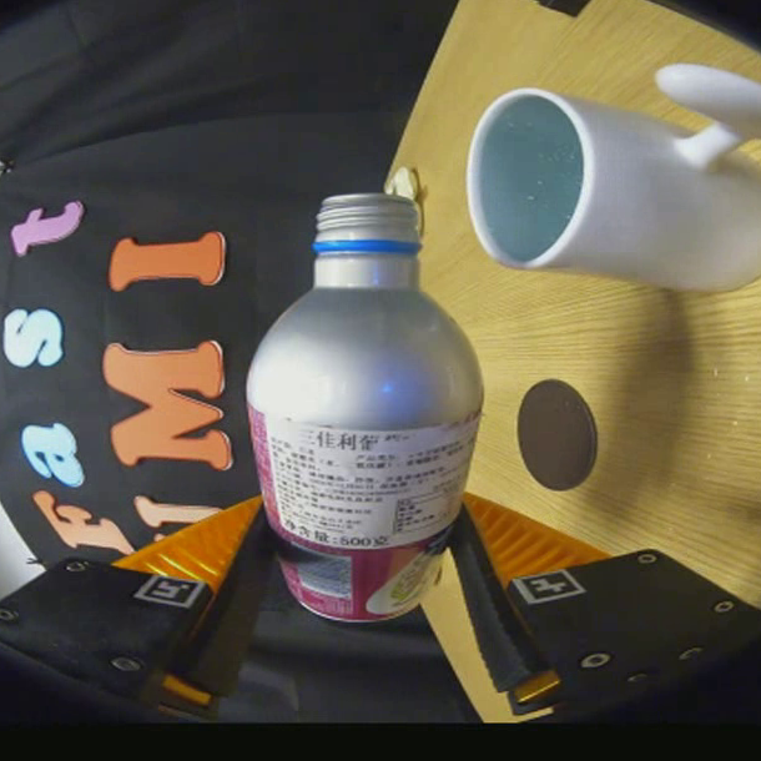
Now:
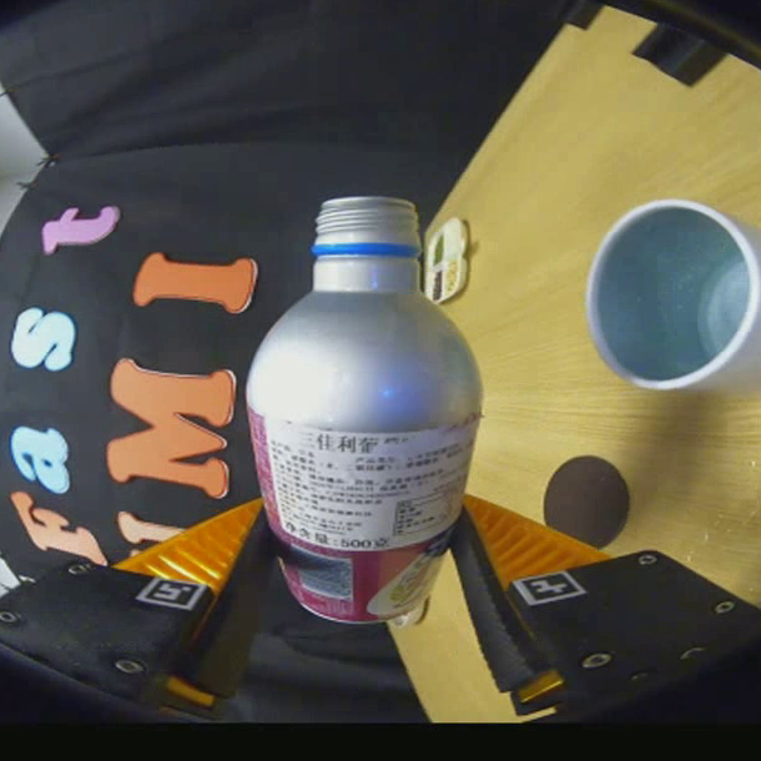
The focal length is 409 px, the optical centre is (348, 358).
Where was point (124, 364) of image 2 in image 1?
[112, 349]
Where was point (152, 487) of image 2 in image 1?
[161, 466]
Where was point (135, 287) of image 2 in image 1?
[110, 274]
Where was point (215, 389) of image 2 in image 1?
[203, 361]
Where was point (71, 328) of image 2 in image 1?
[57, 323]
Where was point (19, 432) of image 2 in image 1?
[27, 431]
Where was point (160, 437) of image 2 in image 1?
[159, 415]
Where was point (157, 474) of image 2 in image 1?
[163, 453]
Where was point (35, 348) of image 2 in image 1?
[26, 347]
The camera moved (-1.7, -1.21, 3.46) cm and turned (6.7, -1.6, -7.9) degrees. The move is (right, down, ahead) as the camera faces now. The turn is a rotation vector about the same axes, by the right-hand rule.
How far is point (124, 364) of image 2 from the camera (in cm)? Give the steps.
Same point in image 1: (112, 349)
Lens distortion: too large to triangulate
Depth ~ 87.7 cm
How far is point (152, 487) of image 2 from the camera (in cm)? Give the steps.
Same point in image 1: (161, 466)
Lens distortion: too large to triangulate
Depth ~ 85.9 cm
